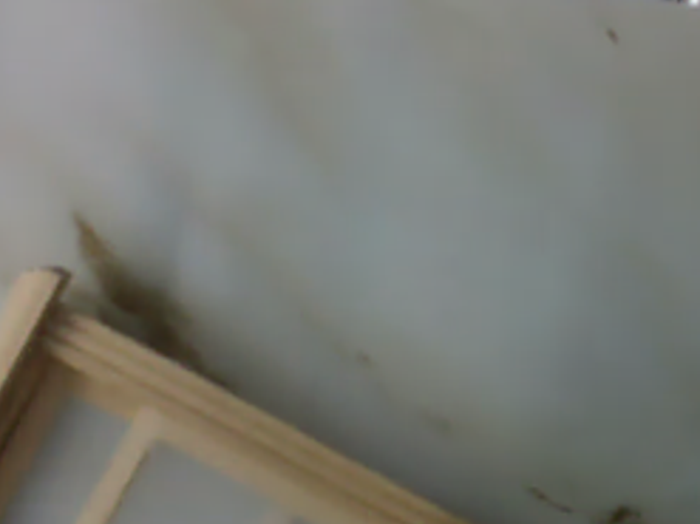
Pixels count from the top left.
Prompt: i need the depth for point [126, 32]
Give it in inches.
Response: 11

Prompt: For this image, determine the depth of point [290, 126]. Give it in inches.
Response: 10

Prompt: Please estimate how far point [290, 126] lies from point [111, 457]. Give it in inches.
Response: 3

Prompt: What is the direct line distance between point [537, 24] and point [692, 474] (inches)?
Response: 4

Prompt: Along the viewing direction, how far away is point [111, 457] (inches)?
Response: 11

